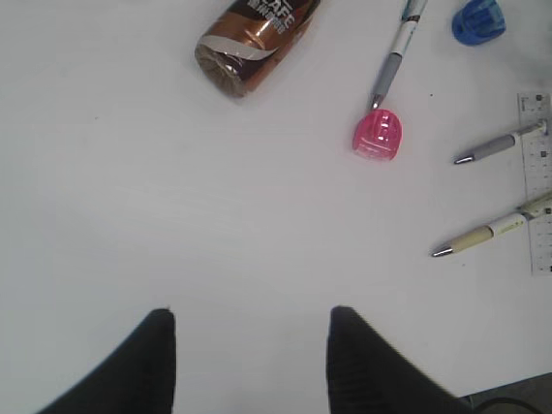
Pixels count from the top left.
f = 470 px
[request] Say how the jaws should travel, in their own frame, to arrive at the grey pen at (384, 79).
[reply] Move 0.119 m to the right, 0.035 m up and 0.328 m forward.
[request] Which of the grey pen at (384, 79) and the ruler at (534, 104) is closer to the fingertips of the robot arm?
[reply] My pick is the grey pen.
